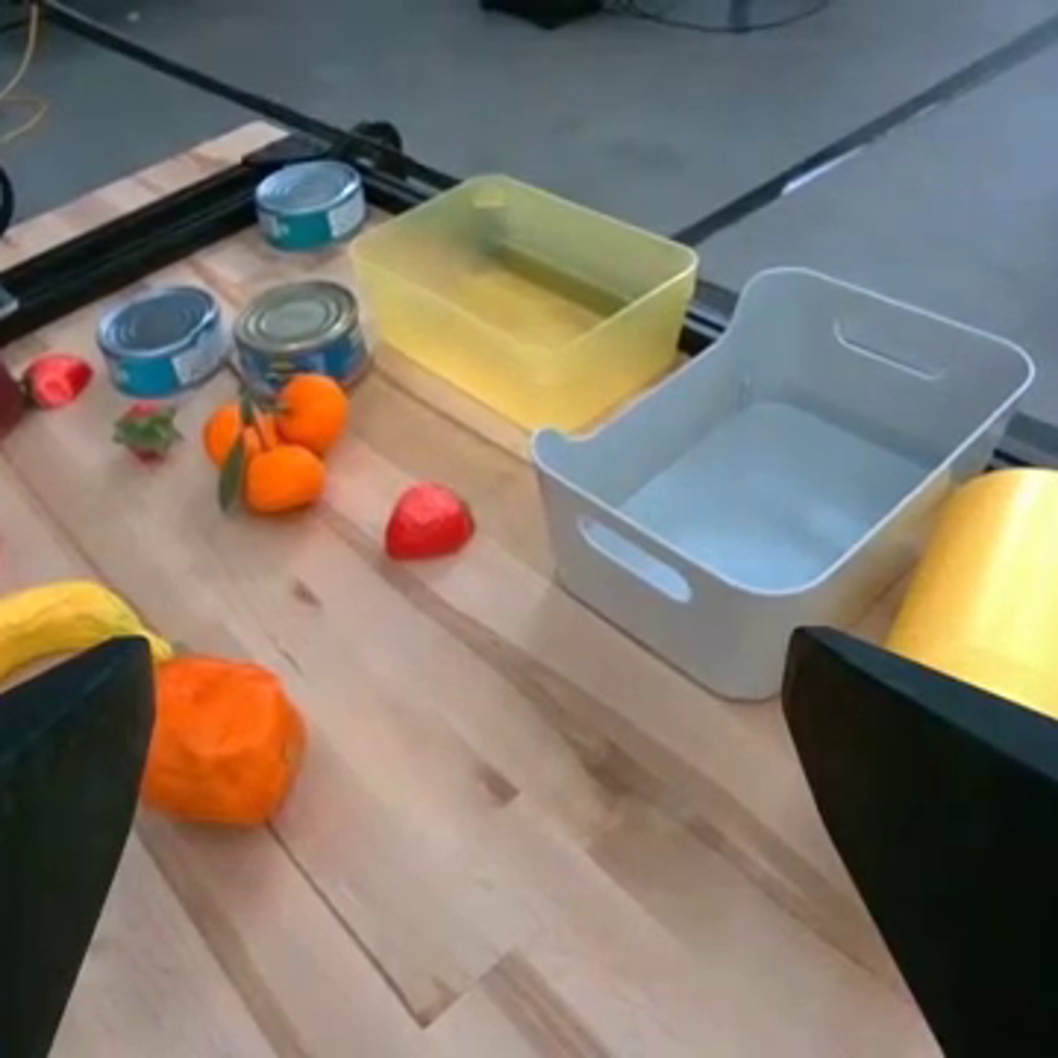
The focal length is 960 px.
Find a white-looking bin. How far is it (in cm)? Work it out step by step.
Location: (742, 504)
Opposite edges: (603, 613), (921, 313)
Size in the image = sqrt((921 - 603)**2 + (613 - 313)**2) = 437 px
Actual size ~ 21.0 cm
Depth = focal length * actual size / size in the image = 960 * 21.0 / 437 = 46.1 cm
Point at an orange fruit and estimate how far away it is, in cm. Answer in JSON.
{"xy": [224, 421], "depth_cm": 54.0}
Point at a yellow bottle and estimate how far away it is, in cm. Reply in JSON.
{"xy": [1015, 606], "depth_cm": 33.4}
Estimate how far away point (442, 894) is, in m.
0.36
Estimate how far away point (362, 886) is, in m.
0.37
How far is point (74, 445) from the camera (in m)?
0.60
